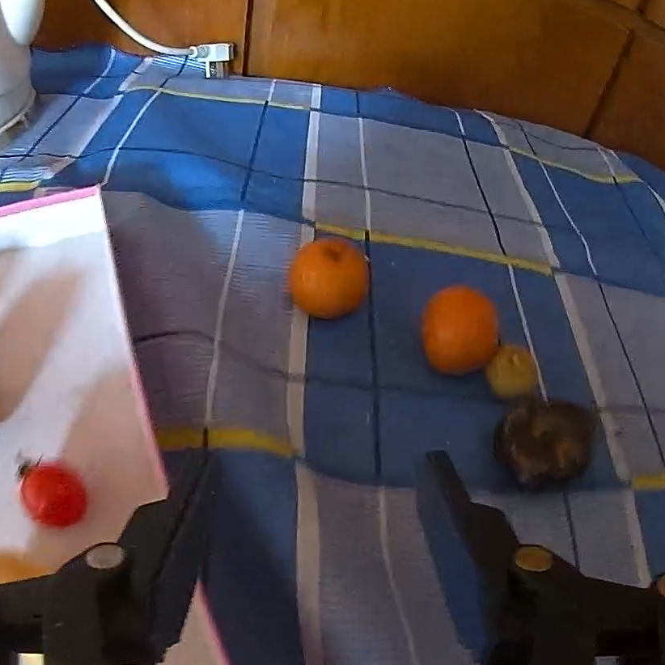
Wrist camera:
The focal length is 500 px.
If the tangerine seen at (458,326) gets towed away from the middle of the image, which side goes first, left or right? right
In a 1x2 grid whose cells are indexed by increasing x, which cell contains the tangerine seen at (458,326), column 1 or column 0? column 1
